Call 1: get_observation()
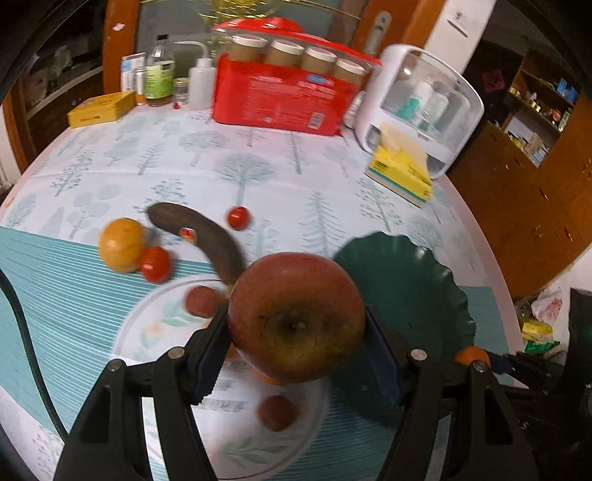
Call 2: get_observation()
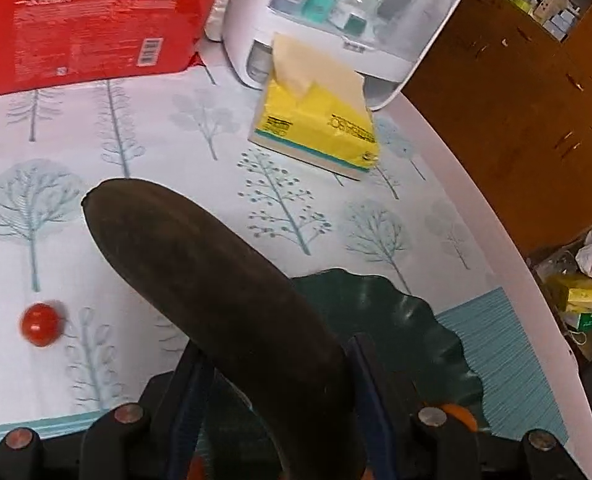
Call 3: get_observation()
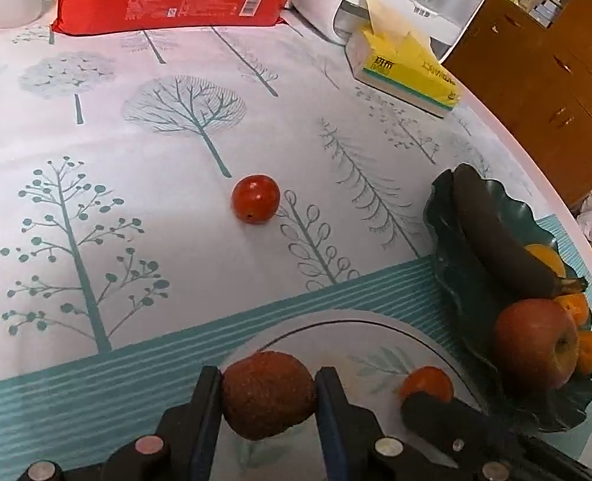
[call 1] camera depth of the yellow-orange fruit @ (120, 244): 6 in
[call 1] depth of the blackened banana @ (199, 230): 8 in
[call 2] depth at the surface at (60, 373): 8 in
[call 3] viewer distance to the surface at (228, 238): 8 in
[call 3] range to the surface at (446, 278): 8 in
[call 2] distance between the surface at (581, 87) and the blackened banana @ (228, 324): 73 in
